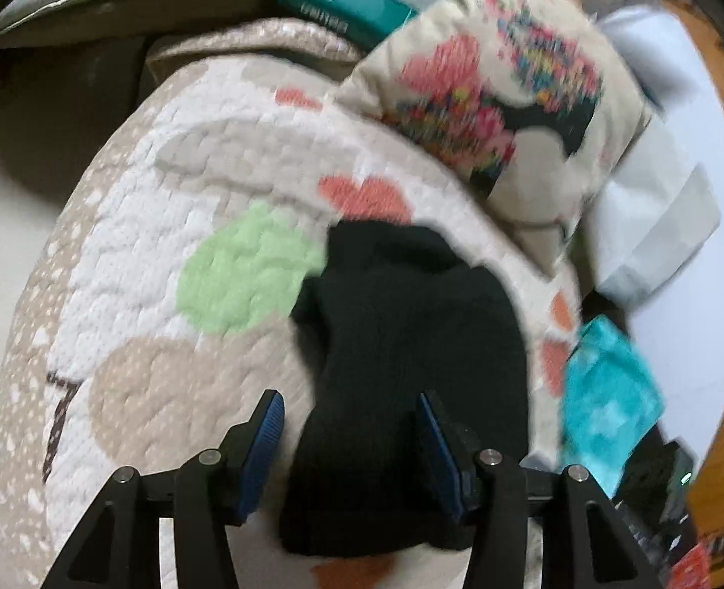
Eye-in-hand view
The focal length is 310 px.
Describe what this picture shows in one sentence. A gripper with two dark fingers is above a piece of black cloth lying on a patterned quilted cover, with a printed cushion and a turquoise item nearby.
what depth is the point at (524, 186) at 28.9 cm
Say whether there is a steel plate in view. No, there is no steel plate in view.
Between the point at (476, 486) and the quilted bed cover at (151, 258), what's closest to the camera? the point at (476, 486)
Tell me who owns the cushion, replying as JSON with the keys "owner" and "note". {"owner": null, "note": "The photo can't show who owns the cushion."}
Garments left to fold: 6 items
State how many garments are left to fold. 6 items
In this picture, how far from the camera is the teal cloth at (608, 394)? 29.6 cm
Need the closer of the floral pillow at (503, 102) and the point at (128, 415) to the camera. the point at (128, 415)
